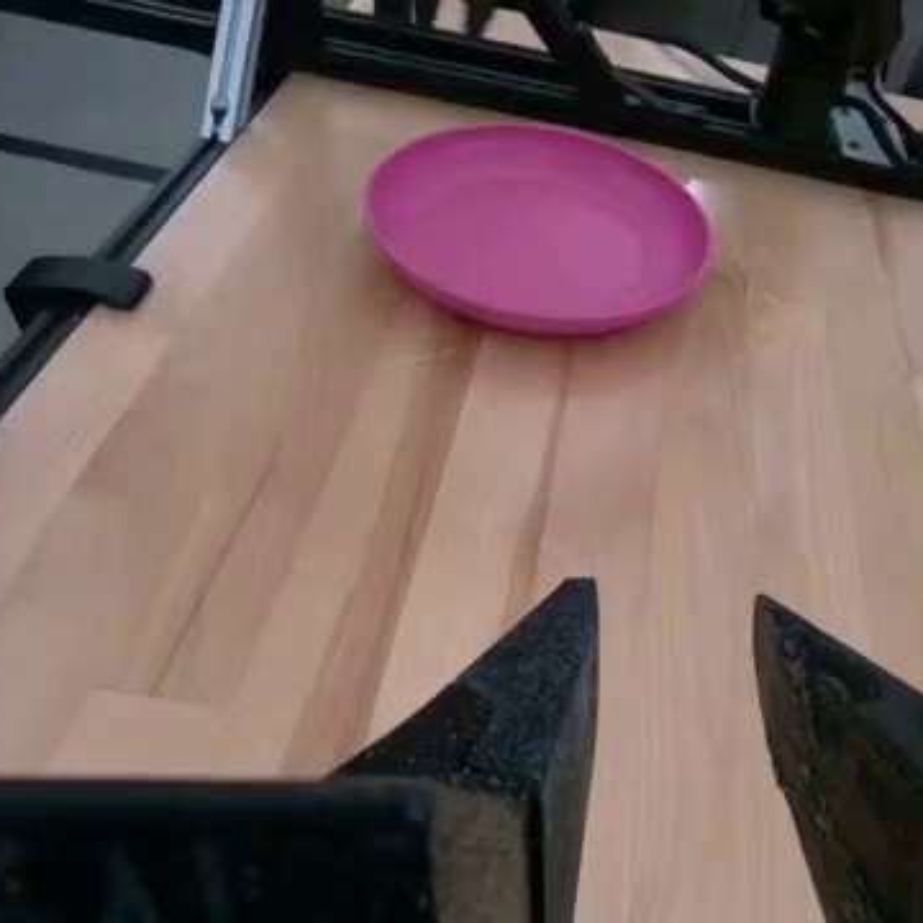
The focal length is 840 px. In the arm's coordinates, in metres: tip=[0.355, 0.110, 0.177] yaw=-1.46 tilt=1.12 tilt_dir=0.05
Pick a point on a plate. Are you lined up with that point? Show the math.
Plate: at (532, 221)
Where the gripper would land if it went straight down: below the picture
Offset right in the picture ≈ -0.020 m
Offset up in the picture ≈ 0.377 m
Picture right, in the arm's axes = (cos(yaw), sin(yaw)) = (cos(-1.46), sin(-1.46)) = (0.111, -0.994)
Picture up, in the arm's axes = (-sin(yaw), cos(yaw)) = (0.994, 0.111)
Move = offset right · picture right + offset up · picture up = -0.020 · (0.111, -0.994) + 0.377 · (0.994, 0.111) = (0.373, 0.062) m
New position = tip + move = (0.355, 0.110) + (0.373, 0.062) = (0.728, 0.172) m
Length of the move = √(0.373² + 0.062²) = 0.378 m
Lined up (within 0.02 m)? 0.378 ≥ 0.02, so no
